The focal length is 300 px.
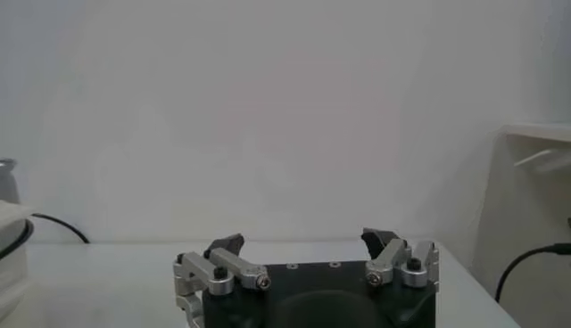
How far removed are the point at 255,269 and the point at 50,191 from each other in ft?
2.146

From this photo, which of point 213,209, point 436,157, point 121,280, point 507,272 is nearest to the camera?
point 507,272

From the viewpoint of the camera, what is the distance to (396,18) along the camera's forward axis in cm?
48.8

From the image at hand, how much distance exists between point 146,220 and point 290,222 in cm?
29.6

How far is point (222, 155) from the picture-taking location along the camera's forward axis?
564mm

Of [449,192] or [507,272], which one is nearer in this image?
[507,272]

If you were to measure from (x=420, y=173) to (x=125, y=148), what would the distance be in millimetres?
568

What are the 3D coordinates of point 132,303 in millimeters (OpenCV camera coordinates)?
(-222, 191, 416)

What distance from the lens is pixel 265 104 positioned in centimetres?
53.7

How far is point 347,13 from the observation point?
0.492 meters

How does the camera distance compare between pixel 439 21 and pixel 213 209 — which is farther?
pixel 213 209

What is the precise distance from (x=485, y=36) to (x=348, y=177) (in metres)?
0.329

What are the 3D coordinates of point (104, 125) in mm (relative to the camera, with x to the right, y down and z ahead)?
(-354, -86, 564)

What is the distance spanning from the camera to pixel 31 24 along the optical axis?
1.741 ft

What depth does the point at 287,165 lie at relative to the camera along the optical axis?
560mm

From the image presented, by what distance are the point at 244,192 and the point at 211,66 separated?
241 millimetres

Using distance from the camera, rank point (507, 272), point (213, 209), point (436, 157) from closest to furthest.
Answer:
point (507, 272) < point (436, 157) < point (213, 209)

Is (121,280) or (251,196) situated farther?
(251,196)

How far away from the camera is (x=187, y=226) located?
0.601 metres

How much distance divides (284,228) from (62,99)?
494mm

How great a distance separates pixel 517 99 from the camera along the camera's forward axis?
0.504 meters

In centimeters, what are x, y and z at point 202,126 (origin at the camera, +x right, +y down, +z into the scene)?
(-16.2, -8.2, 55.3)

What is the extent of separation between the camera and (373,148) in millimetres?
542
